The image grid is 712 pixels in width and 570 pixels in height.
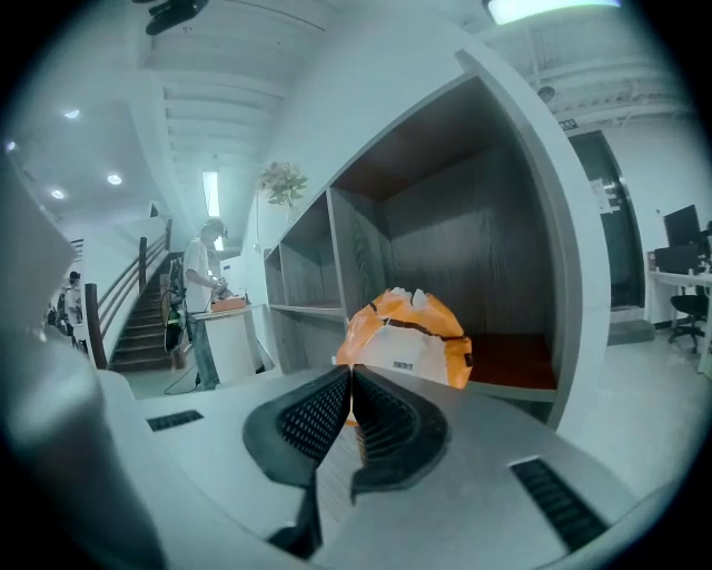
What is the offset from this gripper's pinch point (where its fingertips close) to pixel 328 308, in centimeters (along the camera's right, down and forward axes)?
(-4.1, -0.4, 20.9)

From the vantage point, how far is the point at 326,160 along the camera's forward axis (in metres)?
0.521

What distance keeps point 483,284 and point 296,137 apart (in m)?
1.095

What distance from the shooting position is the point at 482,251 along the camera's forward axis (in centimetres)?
20.0

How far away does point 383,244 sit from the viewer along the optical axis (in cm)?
32.7

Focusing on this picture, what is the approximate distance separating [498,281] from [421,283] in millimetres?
126

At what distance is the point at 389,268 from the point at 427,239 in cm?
9.4

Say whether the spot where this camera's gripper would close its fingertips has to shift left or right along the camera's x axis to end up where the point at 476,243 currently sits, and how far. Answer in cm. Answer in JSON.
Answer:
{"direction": "right", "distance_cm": 18.3}

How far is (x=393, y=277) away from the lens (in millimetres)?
327

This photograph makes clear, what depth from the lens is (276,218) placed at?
105.8 centimetres

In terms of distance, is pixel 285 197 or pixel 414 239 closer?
pixel 414 239

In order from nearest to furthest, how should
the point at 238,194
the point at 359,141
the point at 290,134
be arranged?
the point at 359,141, the point at 290,134, the point at 238,194

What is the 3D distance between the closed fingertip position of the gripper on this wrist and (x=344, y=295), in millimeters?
156

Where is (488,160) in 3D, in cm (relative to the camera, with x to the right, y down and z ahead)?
(19.1, -17.3, 16.5)

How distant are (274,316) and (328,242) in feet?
1.615

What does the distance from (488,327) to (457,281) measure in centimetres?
8.5

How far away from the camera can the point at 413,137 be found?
0.537 ft

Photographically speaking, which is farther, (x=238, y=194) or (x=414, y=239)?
(x=238, y=194)

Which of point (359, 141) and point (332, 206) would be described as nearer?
point (332, 206)

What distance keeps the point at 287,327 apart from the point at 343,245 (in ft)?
2.222

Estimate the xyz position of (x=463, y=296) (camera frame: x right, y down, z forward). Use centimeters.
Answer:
(16.8, 2.0, 22.9)

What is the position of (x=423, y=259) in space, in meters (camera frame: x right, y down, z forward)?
(0.120, -0.041, 0.276)

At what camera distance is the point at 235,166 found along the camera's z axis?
1.721 m

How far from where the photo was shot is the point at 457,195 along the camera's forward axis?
0.213m

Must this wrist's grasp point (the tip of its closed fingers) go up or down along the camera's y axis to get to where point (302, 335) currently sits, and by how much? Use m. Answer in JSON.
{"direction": "down", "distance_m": 0.210}

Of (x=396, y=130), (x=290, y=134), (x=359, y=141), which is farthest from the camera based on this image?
(x=290, y=134)

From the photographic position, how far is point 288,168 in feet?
1.598
